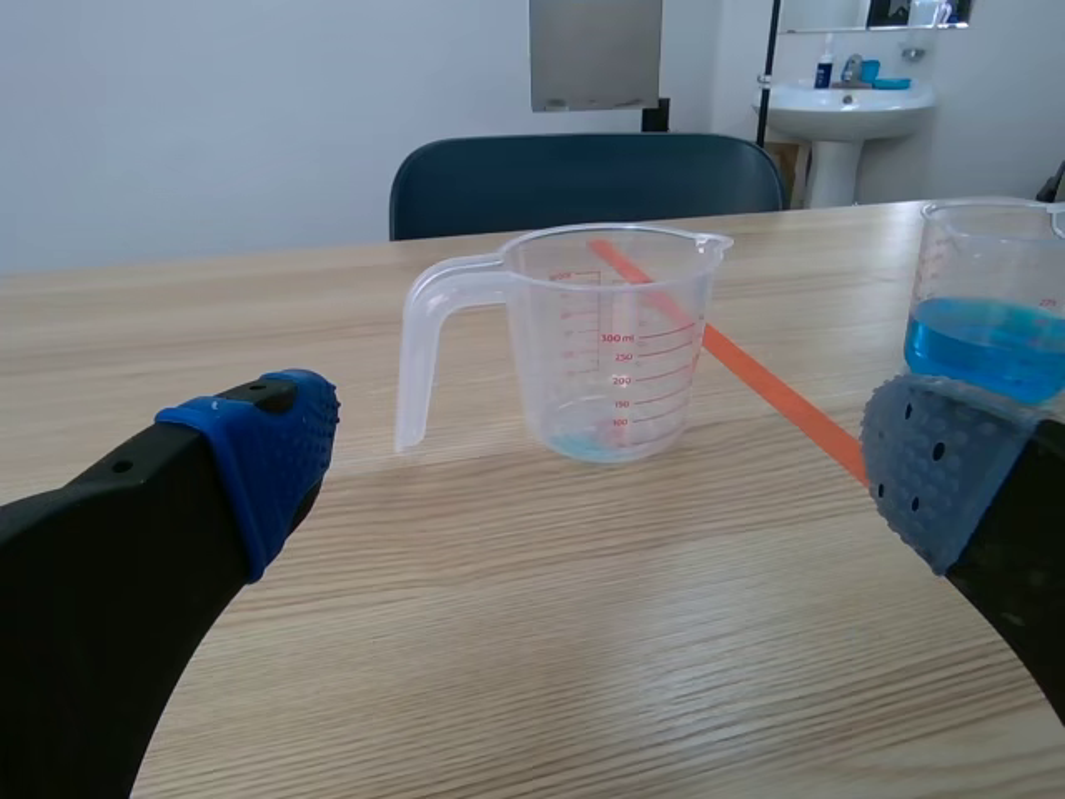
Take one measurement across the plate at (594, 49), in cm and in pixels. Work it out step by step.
Real size ≈ 22.7 cm
Opposite edges: (530, 56), (659, 56)
Size in pixels = 659 - 530 = 129 px
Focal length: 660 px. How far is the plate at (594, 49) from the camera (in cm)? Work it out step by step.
Depth = focal length · real size / size in pixels = 660 · 22.7 / 129 = 116.1 cm
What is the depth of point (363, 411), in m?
0.338
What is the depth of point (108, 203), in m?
1.027
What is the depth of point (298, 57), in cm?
105.8
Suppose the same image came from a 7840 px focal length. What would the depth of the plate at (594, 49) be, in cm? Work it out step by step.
Depth = focal length · real size / size in pixels = 7840 · 22.7 / 129 = 1379.6 cm
